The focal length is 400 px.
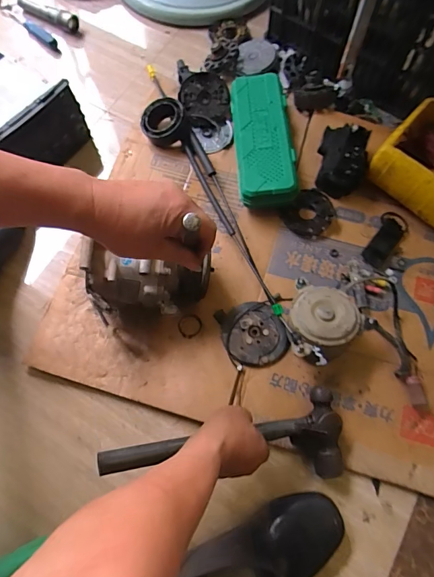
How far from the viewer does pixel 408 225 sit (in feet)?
2.40

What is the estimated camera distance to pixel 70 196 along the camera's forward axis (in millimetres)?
321

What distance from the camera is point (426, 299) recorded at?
68.5 cm

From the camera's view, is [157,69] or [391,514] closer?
[391,514]

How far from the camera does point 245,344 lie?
63.5 centimetres

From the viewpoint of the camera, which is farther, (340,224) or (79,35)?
(79,35)

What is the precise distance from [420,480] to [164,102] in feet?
2.52

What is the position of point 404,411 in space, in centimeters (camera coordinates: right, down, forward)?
(28.3, 18.6, 60.7)

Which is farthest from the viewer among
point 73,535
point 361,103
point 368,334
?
point 361,103

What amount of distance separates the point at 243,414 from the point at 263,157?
45.2 cm

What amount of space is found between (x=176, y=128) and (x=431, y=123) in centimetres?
47.2

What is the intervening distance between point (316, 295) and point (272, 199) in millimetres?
189

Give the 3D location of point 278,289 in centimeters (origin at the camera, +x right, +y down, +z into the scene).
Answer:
(10.4, 0.1, 68.1)

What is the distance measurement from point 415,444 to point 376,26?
758 millimetres

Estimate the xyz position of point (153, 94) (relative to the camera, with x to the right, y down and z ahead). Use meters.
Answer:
(-0.135, -0.411, 0.847)

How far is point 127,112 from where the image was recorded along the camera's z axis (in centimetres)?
83.4

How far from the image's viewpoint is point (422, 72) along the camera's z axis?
77.4 cm

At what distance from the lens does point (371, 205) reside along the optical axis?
29.63 inches

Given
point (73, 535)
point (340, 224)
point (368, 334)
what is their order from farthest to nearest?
point (340, 224) → point (368, 334) → point (73, 535)

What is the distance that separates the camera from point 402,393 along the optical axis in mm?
616

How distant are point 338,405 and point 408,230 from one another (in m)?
0.35

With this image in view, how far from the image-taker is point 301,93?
0.82 meters

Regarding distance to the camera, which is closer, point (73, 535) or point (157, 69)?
point (73, 535)
